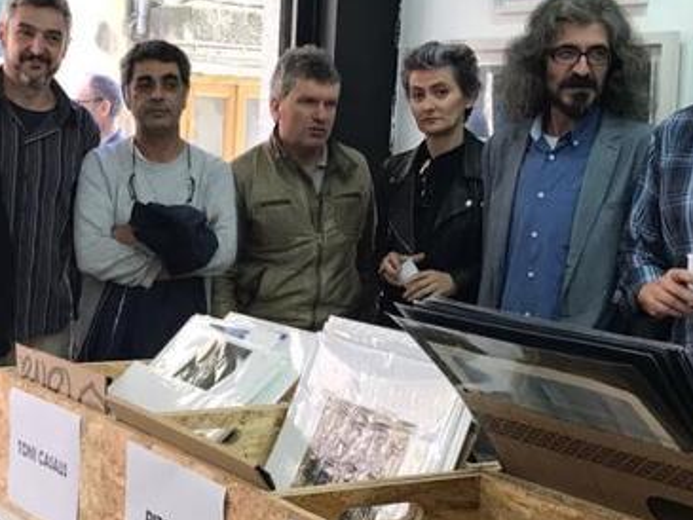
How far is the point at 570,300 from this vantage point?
106 inches

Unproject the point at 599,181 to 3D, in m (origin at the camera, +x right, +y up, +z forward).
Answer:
(0.49, 0.15, 2.68)

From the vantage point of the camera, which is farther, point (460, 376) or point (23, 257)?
point (23, 257)

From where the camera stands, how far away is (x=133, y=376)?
79.4 inches

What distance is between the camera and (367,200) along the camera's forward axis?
3.20m

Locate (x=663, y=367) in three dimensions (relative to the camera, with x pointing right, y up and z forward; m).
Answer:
(0.29, -0.10, 1.28)

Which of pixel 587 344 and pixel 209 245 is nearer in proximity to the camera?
pixel 587 344

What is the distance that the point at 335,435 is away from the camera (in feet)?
5.99

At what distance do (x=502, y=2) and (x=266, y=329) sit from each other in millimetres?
1546

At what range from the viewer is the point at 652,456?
4.63ft

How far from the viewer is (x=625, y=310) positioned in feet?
8.60

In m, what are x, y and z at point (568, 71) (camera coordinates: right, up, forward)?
(0.43, 0.37, 2.71)

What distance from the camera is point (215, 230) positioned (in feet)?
10.0

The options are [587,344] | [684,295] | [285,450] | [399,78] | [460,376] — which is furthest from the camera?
[399,78]

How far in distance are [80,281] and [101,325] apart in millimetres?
186

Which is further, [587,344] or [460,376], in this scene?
[460,376]

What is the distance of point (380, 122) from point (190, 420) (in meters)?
2.04

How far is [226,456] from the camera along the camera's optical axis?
156cm

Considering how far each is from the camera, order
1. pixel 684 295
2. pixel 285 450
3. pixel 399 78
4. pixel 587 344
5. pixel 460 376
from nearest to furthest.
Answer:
pixel 587 344 < pixel 460 376 < pixel 285 450 < pixel 684 295 < pixel 399 78

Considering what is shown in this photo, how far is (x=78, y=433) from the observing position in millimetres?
1909

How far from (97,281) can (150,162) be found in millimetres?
307

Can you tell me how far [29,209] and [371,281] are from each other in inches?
32.2

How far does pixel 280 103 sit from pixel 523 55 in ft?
1.97
